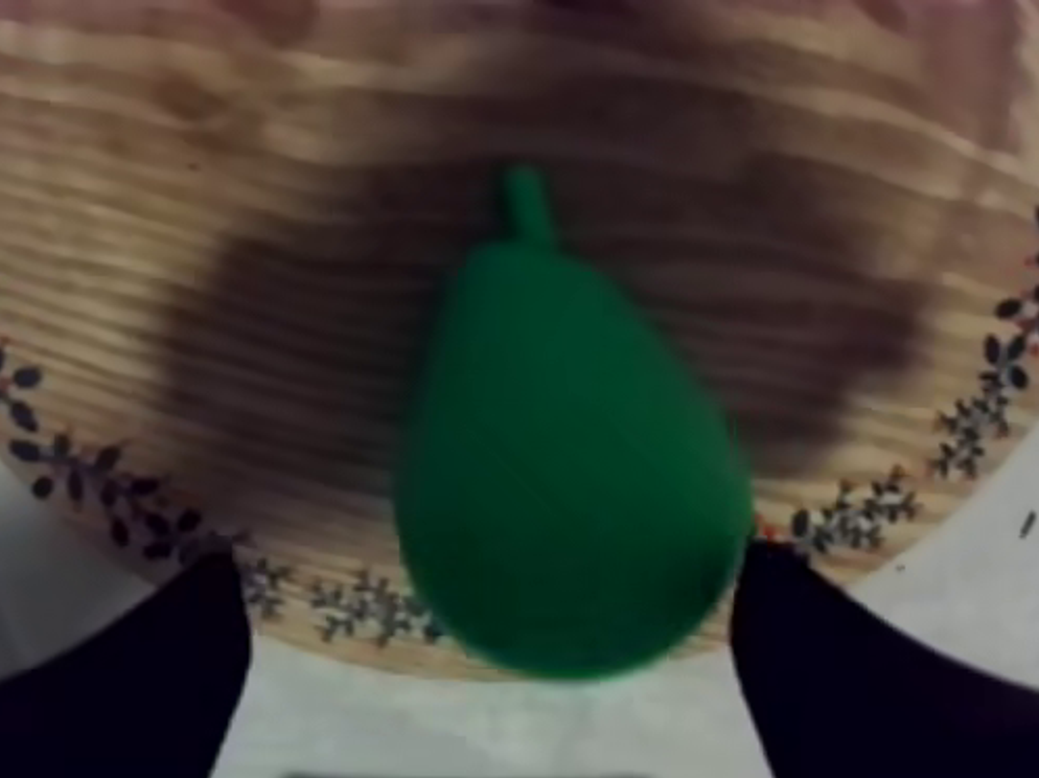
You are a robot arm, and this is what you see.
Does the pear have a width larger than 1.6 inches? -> yep
